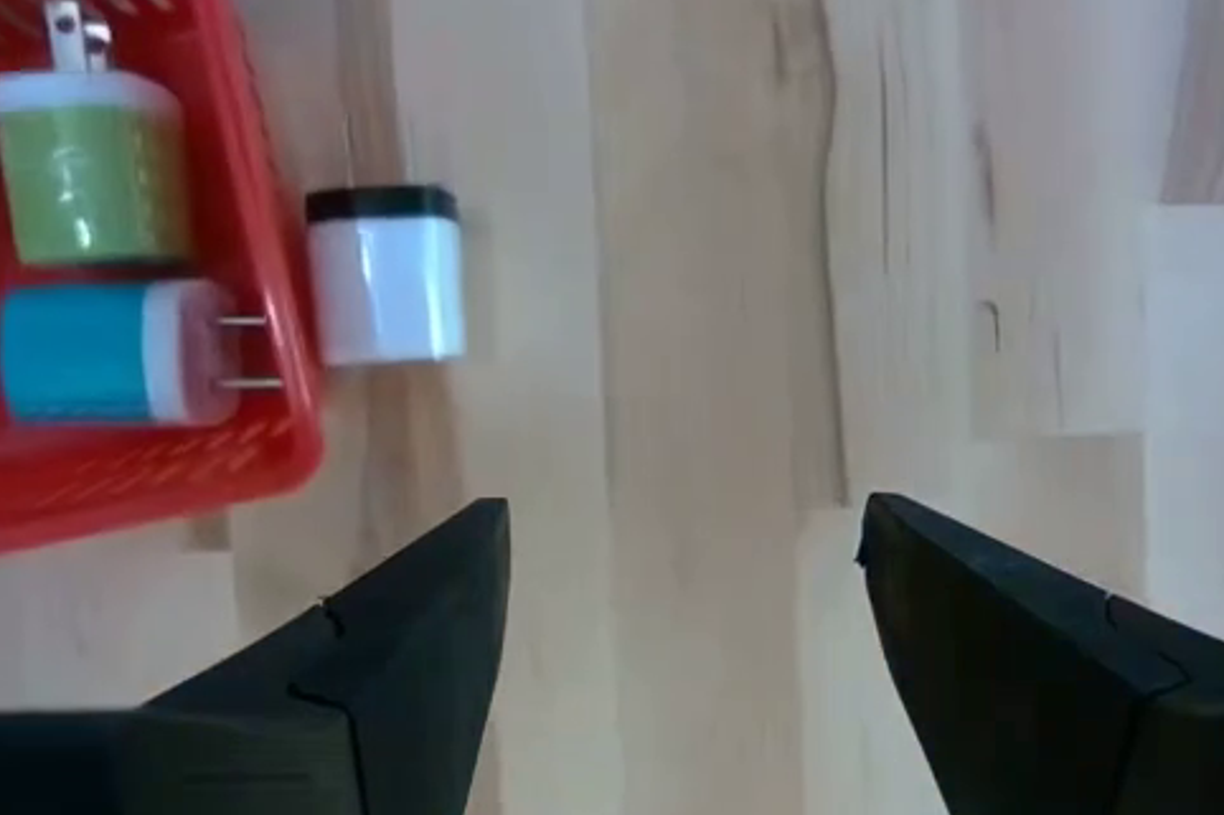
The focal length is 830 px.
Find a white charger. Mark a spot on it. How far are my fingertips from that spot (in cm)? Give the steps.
Where the fingertips would meet: at (708, 547), depth ~ 10.9 cm
White charger: at (382, 272), depth ~ 16.4 cm
Forward = object depth - fingertip depth = 16.4 - 10.9 = 5.5 cm
Right of the fingertips ~ -5.9 cm
Down from the fingertips ~ -4.5 cm
Straight-line distance = sqrt(forward**2 + right**2 + down**2) = sqrt(5.5**2 + (-5.9)**2 + (-4.5)**2) = 9.2 cm
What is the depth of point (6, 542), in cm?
13.5
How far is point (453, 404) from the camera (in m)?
0.195
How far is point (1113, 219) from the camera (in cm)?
20.0
